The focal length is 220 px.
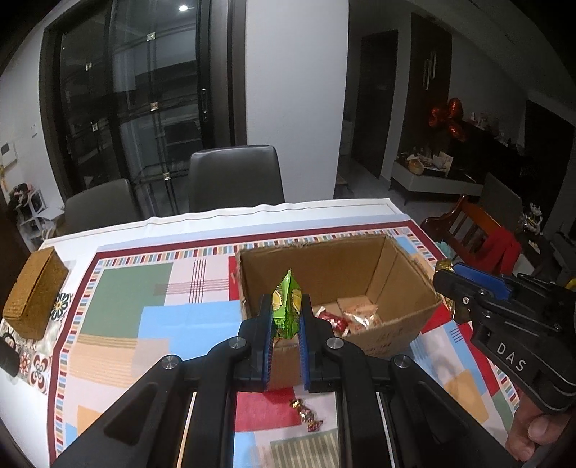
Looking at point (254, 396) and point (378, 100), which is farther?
point (378, 100)

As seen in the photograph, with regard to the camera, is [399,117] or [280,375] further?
[399,117]

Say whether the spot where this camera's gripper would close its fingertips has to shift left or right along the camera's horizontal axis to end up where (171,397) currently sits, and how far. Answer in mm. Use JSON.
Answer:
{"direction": "left", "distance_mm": 35}

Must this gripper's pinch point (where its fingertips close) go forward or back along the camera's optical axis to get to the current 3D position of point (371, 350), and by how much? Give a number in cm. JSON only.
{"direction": "forward", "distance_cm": 10.4}

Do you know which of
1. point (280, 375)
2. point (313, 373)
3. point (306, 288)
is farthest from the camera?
point (306, 288)

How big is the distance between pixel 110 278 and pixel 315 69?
53.31 inches

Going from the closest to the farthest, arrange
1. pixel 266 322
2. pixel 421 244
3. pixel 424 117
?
1. pixel 266 322
2. pixel 421 244
3. pixel 424 117

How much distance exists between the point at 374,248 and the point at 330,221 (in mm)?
287

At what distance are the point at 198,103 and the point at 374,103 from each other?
2.471 metres

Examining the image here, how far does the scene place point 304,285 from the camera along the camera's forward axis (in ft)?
1.139

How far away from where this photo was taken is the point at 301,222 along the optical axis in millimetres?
599

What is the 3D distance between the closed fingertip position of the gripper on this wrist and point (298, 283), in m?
0.215

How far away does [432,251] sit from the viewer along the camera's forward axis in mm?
512

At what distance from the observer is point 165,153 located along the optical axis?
1245 mm

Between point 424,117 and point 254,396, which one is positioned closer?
point 254,396

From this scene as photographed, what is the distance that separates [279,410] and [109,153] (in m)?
1.787

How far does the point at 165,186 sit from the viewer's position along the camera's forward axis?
4.575ft

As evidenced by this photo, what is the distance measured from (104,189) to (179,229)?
0.414 m

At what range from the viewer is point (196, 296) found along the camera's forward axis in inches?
15.87

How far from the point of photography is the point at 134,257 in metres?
0.478

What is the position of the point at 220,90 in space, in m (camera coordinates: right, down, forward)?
(-0.385, -0.912, 1.040)

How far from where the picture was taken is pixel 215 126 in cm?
119.3

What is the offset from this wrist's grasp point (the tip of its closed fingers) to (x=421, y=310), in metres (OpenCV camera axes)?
(0.151, 0.038, 0.073)

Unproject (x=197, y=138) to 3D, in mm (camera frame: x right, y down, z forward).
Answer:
(-566, -690, 1233)

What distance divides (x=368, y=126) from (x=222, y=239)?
10.122 feet

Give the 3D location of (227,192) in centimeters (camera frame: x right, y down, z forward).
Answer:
(-23.3, -21.1, 85.4)

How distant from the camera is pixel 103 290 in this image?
1.269 ft
